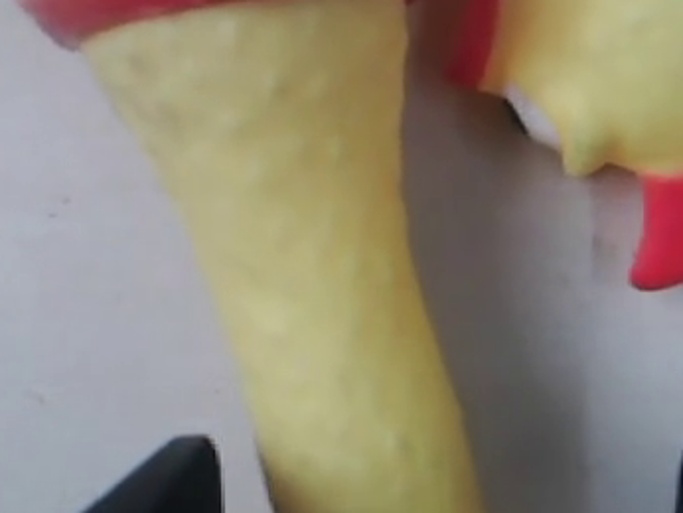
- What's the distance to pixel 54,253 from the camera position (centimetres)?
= 15.8
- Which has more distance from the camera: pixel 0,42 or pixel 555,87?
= pixel 0,42
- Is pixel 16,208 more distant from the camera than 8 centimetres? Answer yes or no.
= Yes
